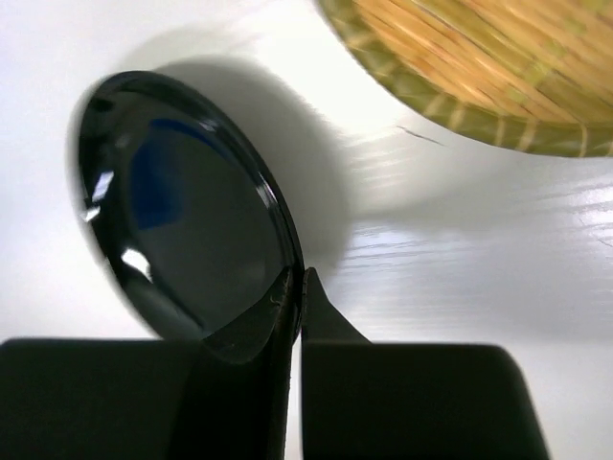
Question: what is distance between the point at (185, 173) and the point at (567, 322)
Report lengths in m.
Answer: I'd say 0.178m.

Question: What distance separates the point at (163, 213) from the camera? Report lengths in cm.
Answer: Roughly 19.4cm.

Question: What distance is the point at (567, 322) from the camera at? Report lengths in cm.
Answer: Maybe 15.1cm.

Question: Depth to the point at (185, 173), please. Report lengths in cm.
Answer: The point at (185, 173) sits about 17.7cm away.

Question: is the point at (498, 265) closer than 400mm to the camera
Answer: yes

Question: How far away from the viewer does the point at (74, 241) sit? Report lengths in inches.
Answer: Roughly 9.5in.

